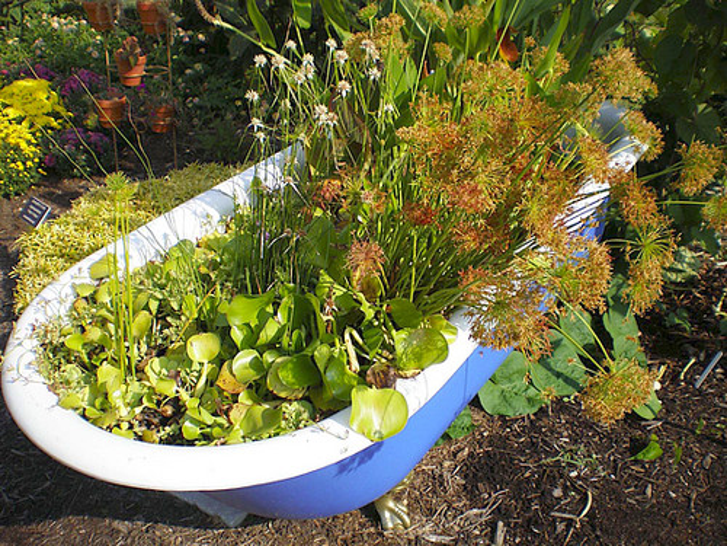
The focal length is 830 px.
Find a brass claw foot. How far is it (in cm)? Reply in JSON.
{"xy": [394, 508], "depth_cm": 152.3}
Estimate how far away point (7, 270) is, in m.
2.164
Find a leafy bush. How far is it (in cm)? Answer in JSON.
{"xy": [98, 226], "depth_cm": 183.4}
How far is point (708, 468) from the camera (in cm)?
162.3
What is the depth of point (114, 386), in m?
1.325
